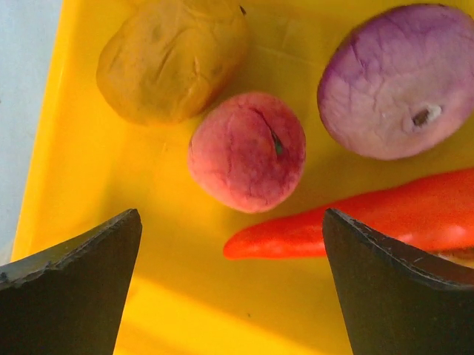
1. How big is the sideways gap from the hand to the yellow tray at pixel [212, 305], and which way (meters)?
0.013 m left
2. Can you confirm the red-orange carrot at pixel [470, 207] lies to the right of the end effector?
yes
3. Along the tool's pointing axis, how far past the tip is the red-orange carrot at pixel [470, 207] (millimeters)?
6 mm
